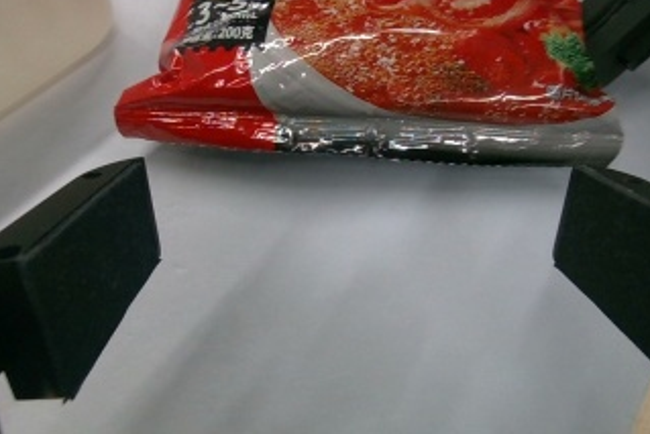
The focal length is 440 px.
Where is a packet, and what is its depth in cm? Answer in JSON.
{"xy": [382, 51], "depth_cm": 12.9}
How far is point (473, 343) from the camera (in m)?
0.124
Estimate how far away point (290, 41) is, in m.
0.131
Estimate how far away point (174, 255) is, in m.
0.136
